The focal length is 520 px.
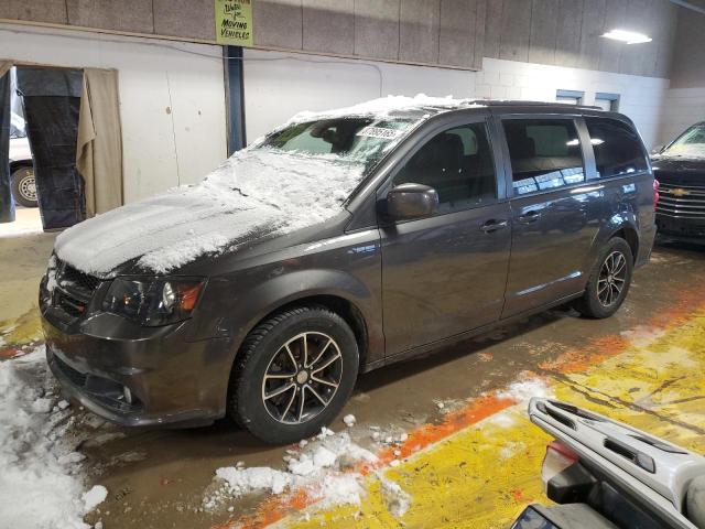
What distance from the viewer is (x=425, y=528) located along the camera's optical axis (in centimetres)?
214

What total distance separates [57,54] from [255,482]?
591 centimetres

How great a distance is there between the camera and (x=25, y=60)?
596 cm

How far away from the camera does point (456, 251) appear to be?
9.84ft

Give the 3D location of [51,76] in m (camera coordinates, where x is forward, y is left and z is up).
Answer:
(6.46, 3.74, 2.33)

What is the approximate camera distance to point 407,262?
2799 millimetres

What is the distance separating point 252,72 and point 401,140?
17.3ft

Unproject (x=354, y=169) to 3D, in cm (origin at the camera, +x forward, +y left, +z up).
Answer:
(284, -1, 52)

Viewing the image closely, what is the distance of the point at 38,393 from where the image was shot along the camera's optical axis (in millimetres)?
3066

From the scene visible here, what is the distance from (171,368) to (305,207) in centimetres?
102

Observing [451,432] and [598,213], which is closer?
[451,432]

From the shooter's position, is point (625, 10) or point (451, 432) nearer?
point (451, 432)

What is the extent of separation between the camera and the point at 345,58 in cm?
823

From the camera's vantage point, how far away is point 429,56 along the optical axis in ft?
30.0

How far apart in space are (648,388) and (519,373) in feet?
2.55

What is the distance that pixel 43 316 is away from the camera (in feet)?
8.45

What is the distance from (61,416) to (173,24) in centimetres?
546

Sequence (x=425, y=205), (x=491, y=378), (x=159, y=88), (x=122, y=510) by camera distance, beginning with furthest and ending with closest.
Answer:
(x=159, y=88) → (x=491, y=378) → (x=425, y=205) → (x=122, y=510)

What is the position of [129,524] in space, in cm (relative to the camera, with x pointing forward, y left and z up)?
(213, 91, -106)

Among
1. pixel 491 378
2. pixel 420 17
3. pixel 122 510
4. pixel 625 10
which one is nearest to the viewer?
pixel 122 510

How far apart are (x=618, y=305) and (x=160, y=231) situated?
3812 mm

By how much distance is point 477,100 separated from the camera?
11.2 ft
